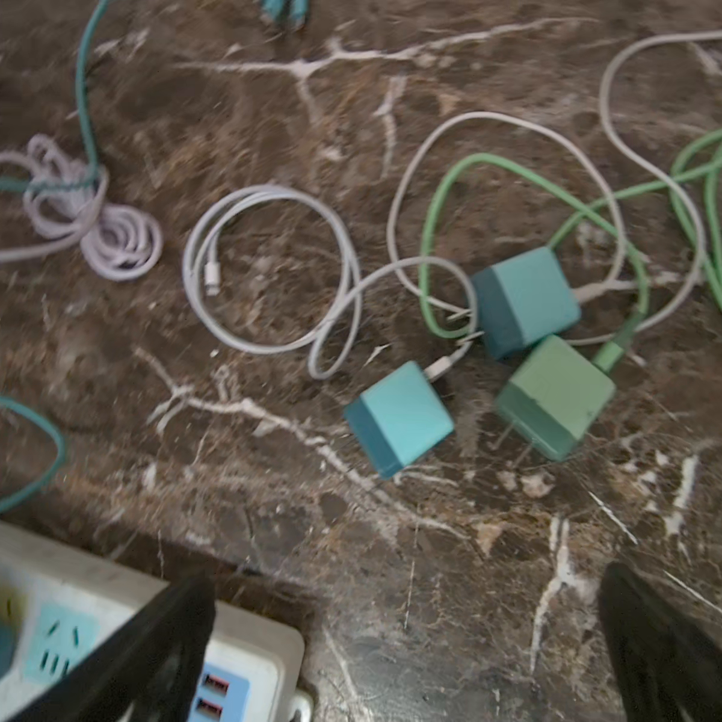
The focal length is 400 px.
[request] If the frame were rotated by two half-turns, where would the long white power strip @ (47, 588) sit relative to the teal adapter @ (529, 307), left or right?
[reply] Left.
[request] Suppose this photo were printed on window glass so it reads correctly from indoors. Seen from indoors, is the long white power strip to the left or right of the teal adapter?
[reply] Left.
